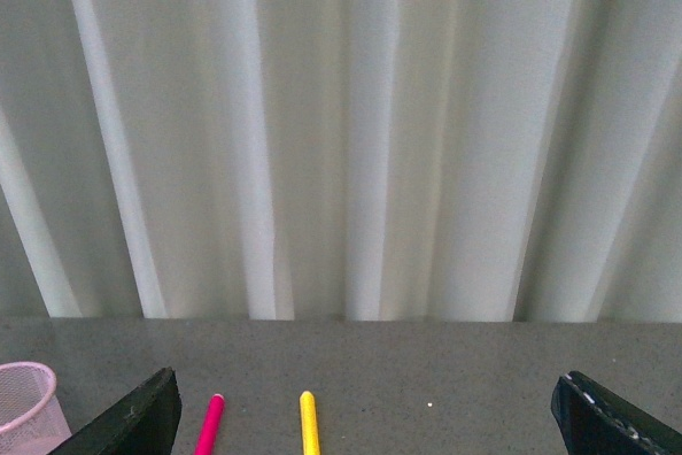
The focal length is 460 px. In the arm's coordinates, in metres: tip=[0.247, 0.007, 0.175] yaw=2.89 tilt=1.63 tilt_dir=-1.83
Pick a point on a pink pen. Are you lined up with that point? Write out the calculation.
Pink pen: pixel (202, 453)
Where the gripper would land if lowered straight down: below the picture
Gap right in the picture ≈ -0.128 m
Gap up in the picture ≈ 0.233 m
Picture right, in the arm's axes = (cos(yaw), sin(yaw)) = (cos(2.89), sin(2.89)) = (-0.969, 0.249)
Picture up, in the arm's axes = (-sin(yaw), cos(yaw)) = (-0.249, -0.969)
Move = gap right × picture right + gap up × picture up = -0.128 × (-0.969, 0.249) + 0.233 × (-0.249, -0.969) = (0.066, -0.258) m
Target = tip + move = (0.247, 0.007) + (0.066, -0.258) = (0.313, -0.251) m
Length of the move = √(0.066² + (-0.258)²) = 0.266 m
Lined up (within 0.02 m)? 0.266 ≥ 0.02, so no
